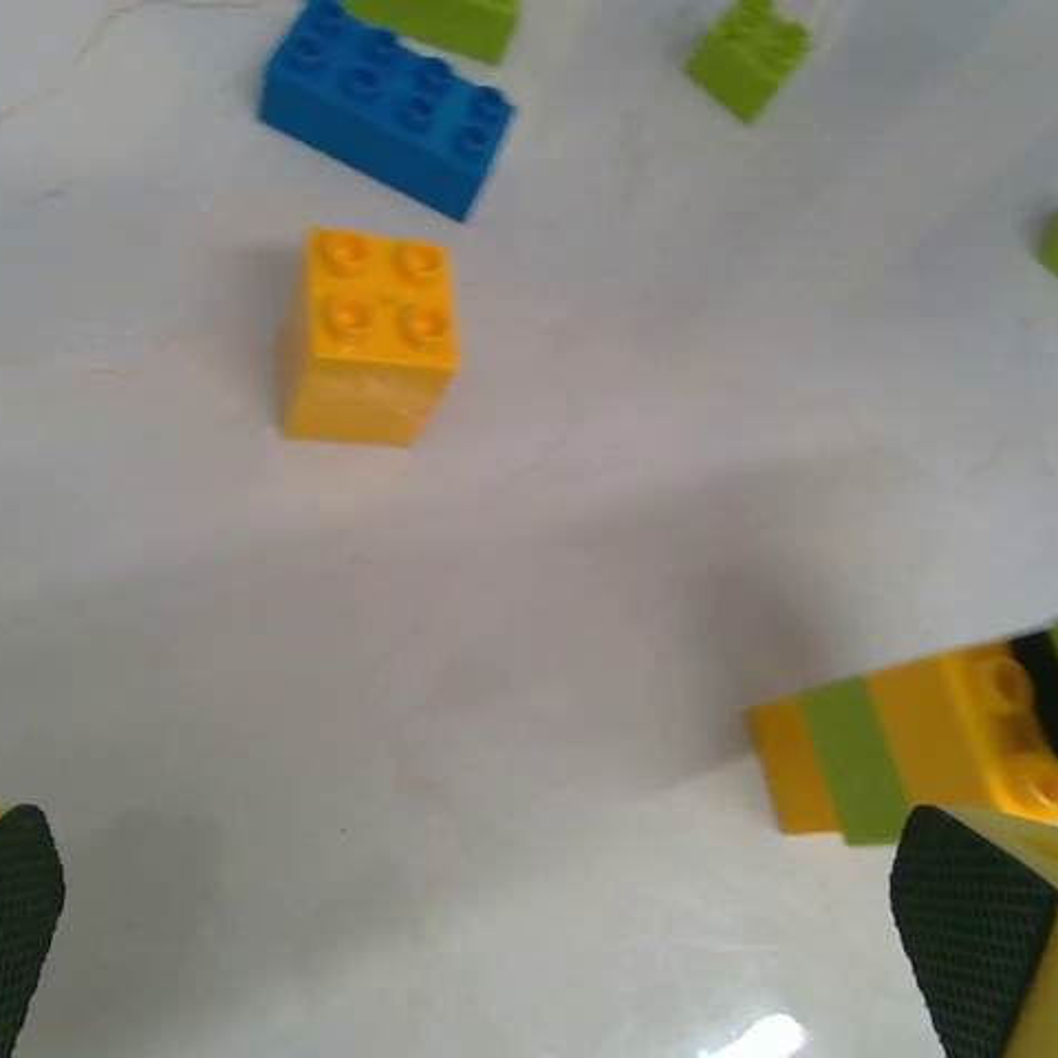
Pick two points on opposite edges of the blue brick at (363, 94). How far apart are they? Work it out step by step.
True size ≈ 6.1 cm
Edges: (279, 51), (491, 159)
Size in the image = sqrt((491 - 279)^2 + (159 - 51)^2) = 238 px
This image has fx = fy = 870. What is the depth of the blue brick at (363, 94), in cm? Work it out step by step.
Distance = focal length * true size / size in the image = 870 * 6.1 / 238 = 22.3 cm
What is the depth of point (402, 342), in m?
0.179
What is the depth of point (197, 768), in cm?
17.3
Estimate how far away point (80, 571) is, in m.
0.179
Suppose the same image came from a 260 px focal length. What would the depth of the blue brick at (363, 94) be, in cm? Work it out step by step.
Distance = focal length * true size / size in the image = 260 * 6.1 / 238 = 6.7 cm
